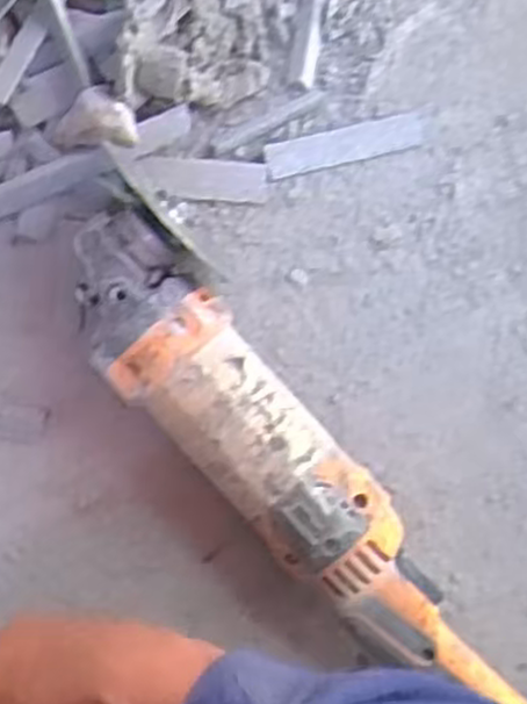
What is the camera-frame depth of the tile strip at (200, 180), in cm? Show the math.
Edges: (135, 169), (266, 178)
Actual size across the line of sight ≈ 8.0 cm
Size in the image = √((266 − 135)² + (178 − 169)²) = 131 px
Focal length ≈ 910 px
Distance = focal length × actual size / size in the image = 910 × 8.0 / 131 = 55.6 cm
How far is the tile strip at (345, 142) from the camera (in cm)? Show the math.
Edges: (265, 164), (424, 126)
Actual size across the line of sight ≈ 10.0 cm
Size in the image = √((424 − 265)² + (164 − 126)²) = 163 px
Distance = focal length × actual size / size in the image = 910 × 10.0 / 163 = 55.8 cm
